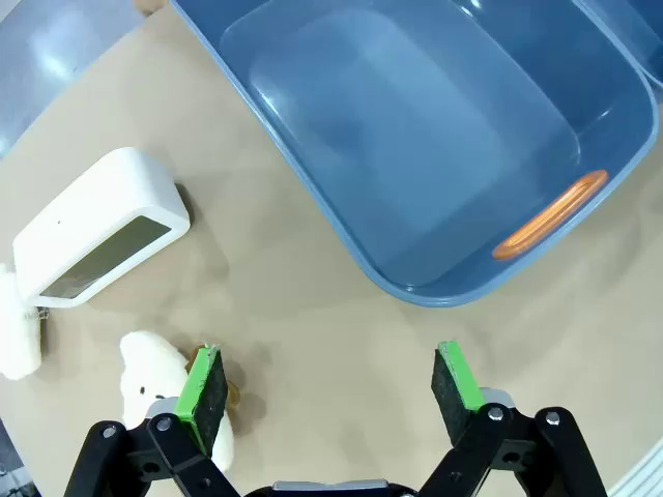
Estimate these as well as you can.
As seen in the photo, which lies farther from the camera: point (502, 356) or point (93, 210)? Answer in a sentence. Of point (502, 356) and point (93, 210), the camera is farther from point (502, 356).
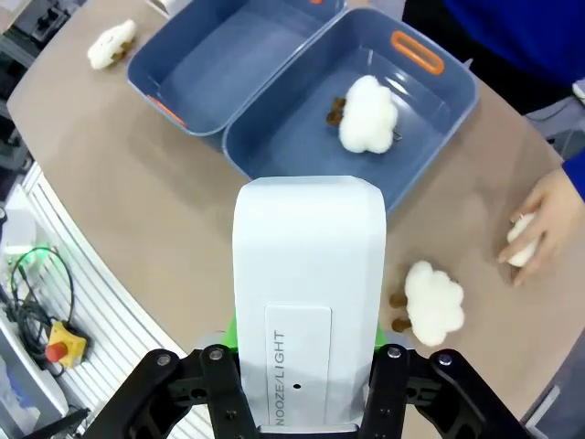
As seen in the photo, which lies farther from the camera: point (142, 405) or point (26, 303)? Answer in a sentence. Of point (142, 405) and point (26, 303), the camera is farther from point (26, 303).
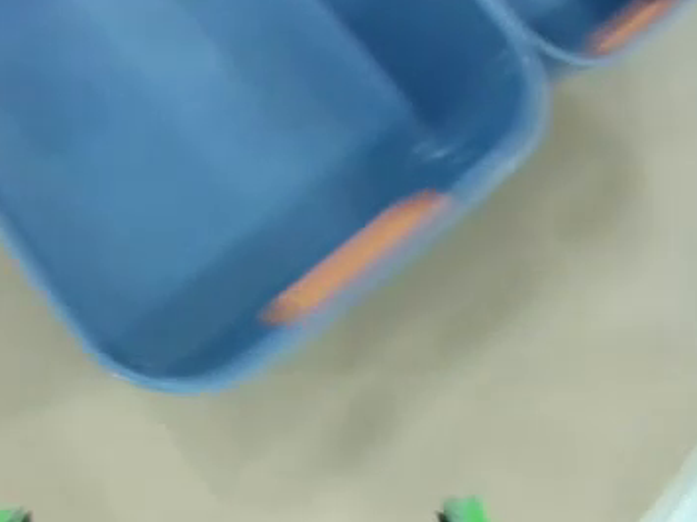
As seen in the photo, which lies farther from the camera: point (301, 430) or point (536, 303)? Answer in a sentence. Of point (301, 430) and point (536, 303), the camera is farther from point (536, 303).
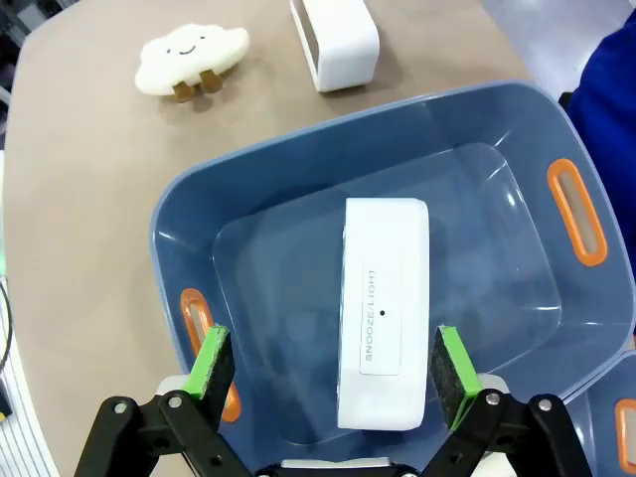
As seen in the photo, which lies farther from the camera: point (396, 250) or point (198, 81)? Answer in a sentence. Of point (396, 250) and point (198, 81), the camera is farther from point (198, 81).
